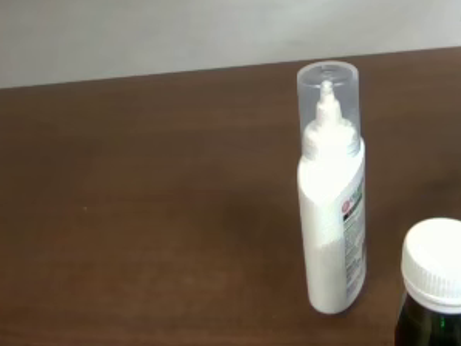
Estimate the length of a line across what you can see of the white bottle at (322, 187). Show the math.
True size ≈ 3.4 cm
Edges: (299, 188), (364, 187)
Apparent size = √((364 − 299)² + (188 − 187)²) = 65 px
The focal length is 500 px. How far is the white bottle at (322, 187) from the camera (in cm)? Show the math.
Depth = focal length × true size / apparent size = 500 × 3.4 / 65 = 26.2 cm
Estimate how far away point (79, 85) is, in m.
0.69
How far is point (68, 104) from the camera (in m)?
0.64
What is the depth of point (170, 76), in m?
0.67
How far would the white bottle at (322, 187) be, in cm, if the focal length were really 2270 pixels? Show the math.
Depth = focal length × true size / apparent size = 2270 × 3.4 / 65 = 118.7 cm
